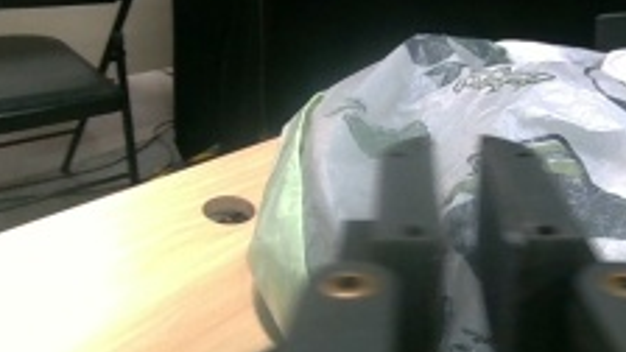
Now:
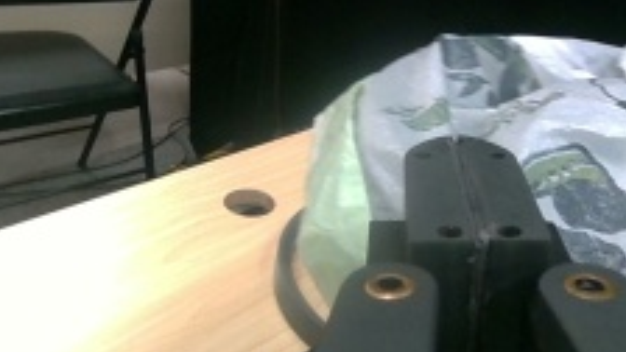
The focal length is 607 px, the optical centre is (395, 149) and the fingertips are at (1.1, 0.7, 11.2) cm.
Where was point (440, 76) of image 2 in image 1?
[411, 75]
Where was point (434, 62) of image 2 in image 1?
[405, 62]
